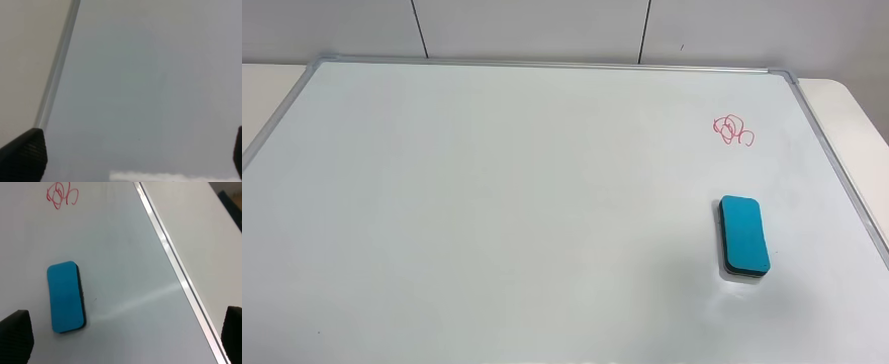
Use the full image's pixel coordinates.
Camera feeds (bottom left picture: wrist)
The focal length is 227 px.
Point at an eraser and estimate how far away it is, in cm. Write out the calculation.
Location: (66, 296)
Opposite edges: (62, 262), (70, 331)
Span in pixels = sqrt((70 - 62)**2 + (331 - 262)**2) = 69 px
Physical span ~ 12.4 cm
Depth = focal length * physical span / span in pixels = 227 * 12.4 / 69 = 40.8 cm
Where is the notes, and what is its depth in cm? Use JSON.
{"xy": [62, 194], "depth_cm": 50.7}
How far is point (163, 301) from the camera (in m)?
0.372
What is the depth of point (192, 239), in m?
0.405
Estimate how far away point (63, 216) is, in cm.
48.2
